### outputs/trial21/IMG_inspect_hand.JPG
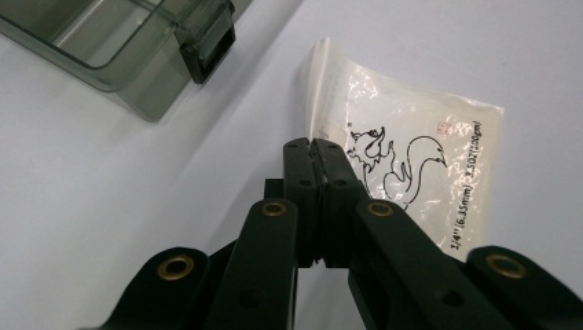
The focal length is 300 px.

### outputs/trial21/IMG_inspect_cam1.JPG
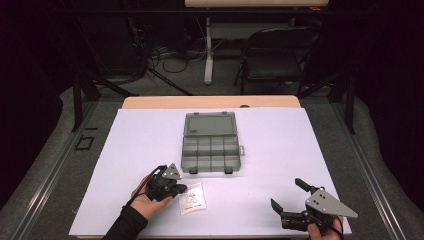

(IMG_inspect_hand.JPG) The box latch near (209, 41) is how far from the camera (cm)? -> The camera is 11.0cm from the box latch near (209, 41).
